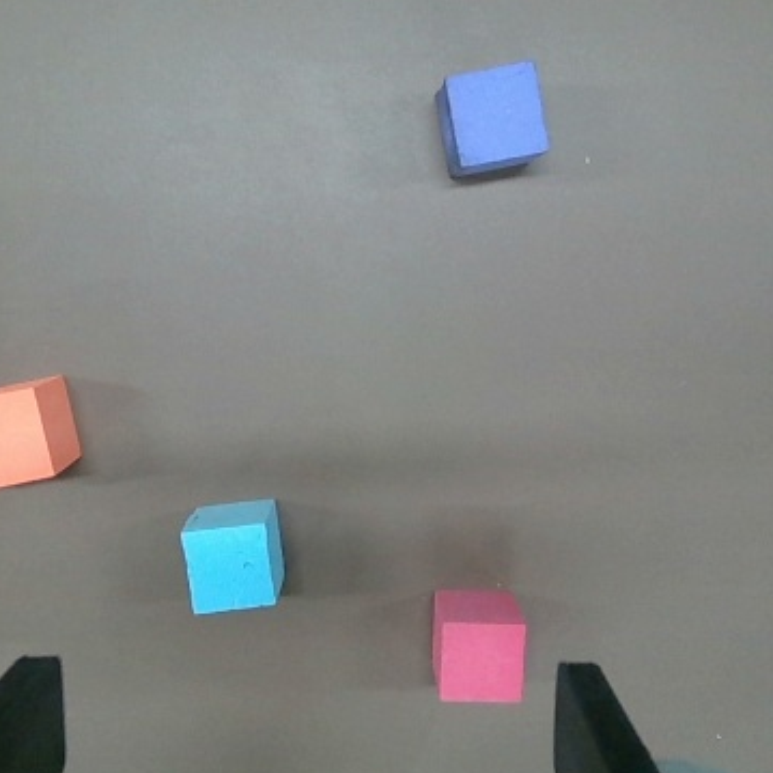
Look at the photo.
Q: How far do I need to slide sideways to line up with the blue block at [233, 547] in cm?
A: 8.0 centimeters left
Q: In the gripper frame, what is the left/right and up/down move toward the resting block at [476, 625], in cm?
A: 8.6 centimeters right, 15.5 centimeters down
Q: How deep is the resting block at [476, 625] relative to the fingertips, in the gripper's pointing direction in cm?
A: 40.2 centimeters
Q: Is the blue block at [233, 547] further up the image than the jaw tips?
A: yes
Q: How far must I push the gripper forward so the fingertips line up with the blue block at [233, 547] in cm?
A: 39.4 centimeters
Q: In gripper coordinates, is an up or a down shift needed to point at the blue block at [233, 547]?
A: down
